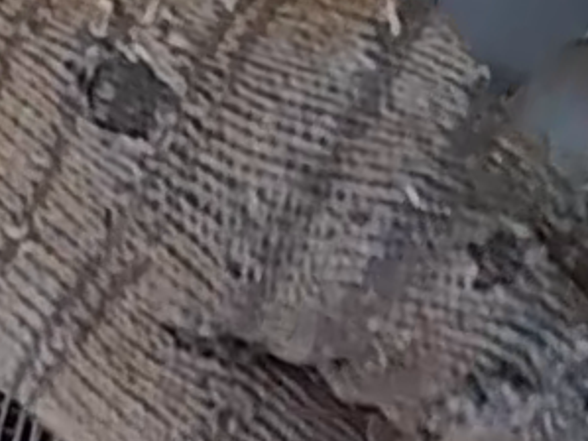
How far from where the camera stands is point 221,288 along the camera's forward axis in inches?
7.44

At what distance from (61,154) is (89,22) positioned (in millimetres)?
21

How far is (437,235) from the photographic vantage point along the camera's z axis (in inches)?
7.34

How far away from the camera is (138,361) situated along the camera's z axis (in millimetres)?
195

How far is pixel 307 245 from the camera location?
18.5 cm

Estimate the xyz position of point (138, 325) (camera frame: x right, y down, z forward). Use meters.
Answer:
(-0.023, 0.016, 0.192)

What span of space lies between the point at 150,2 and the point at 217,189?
0.032 meters

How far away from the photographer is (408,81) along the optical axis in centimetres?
19.5

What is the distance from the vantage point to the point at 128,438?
0.667ft

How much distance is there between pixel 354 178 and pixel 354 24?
0.092 ft

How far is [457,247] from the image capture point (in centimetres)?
18.8

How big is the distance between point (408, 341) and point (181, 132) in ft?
0.144

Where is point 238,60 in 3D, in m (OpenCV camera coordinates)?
(-0.008, -0.024, 0.191)

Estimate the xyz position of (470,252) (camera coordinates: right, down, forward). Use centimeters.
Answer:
(2.5, 0.5, 18.9)

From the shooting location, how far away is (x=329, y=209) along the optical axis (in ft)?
0.605

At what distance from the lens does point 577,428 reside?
0.198m

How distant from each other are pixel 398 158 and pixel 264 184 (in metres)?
0.019
